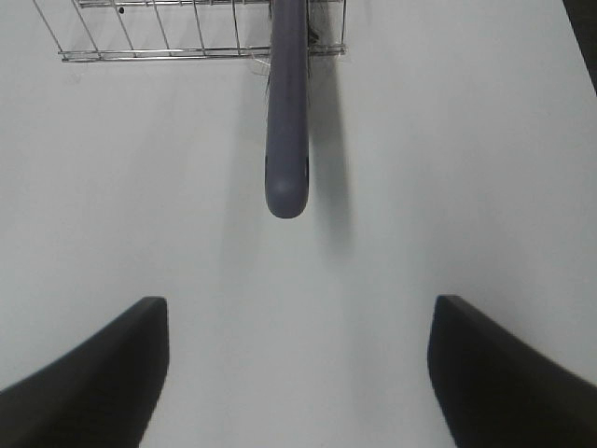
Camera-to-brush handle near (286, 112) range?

29.8 cm

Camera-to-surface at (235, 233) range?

40.0 cm

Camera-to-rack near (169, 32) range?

51.2 cm

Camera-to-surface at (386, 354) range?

35.7 cm

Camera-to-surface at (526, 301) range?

37.6 cm

